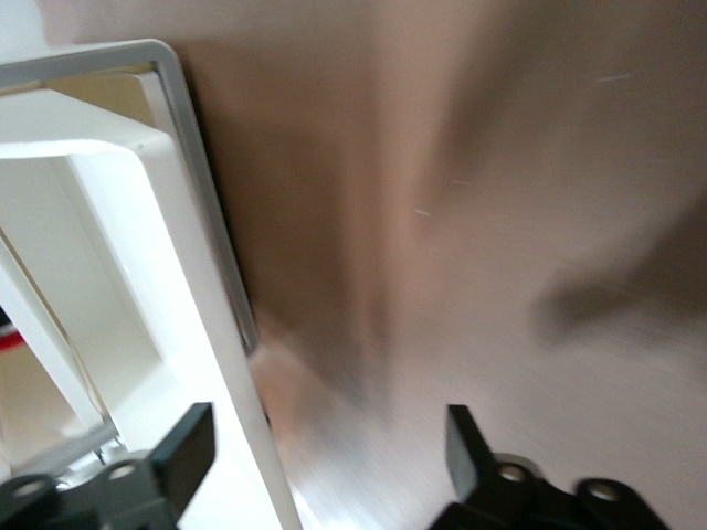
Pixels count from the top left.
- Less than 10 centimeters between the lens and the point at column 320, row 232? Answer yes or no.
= no
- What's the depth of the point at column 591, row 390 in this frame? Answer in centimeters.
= 14.9
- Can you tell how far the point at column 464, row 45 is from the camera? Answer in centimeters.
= 13.5
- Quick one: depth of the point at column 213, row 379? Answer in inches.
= 6.9
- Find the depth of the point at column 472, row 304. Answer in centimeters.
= 17.8
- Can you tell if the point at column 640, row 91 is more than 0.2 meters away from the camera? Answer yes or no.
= no
